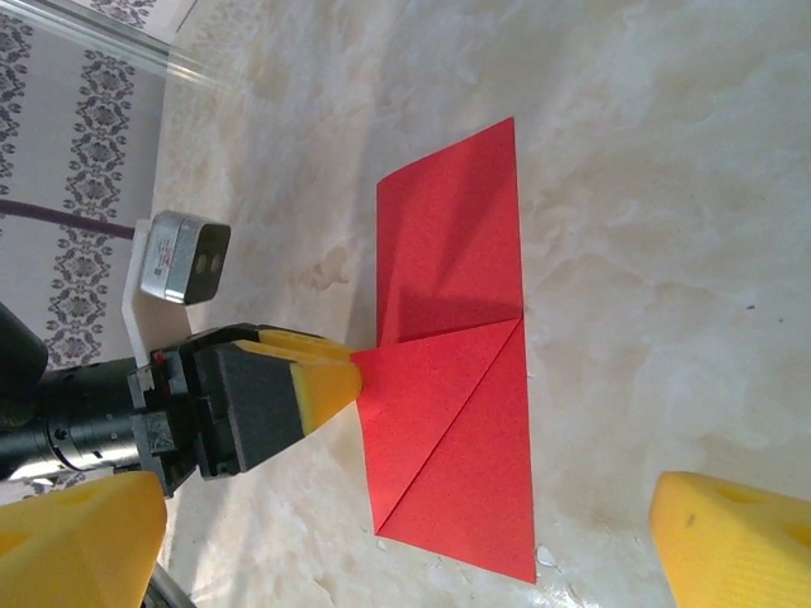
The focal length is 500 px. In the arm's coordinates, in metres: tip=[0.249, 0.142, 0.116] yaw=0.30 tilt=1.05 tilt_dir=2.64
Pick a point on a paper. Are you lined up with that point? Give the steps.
Paper: pixel (444, 408)
Going straight down, the gripper lands at: (660, 463)
Gap right in the picture ~ -0.096 m
Gap up in the picture ~ 0.020 m
Picture right, in the arm's axes = (cos(yaw), sin(yaw)) = (cos(0.30), sin(0.30)) = (0.955, 0.296)
Picture up, in the arm's axes = (-sin(yaw), cos(yaw)) = (-0.296, 0.955)
Move = gap right * picture right + gap up * picture up = -0.096 * (0.955, 0.296) + 0.020 * (-0.296, 0.955) = (-0.098, -0.009) m
New position = tip + move = (0.249, 0.142) + (-0.098, -0.009) = (0.151, 0.133) m
Distance to move = sqrt((-0.098)**2 + (-0.009)**2) = 0.098 m
Lined up (within 0.02 m)? 0.098 >= 0.02, so no
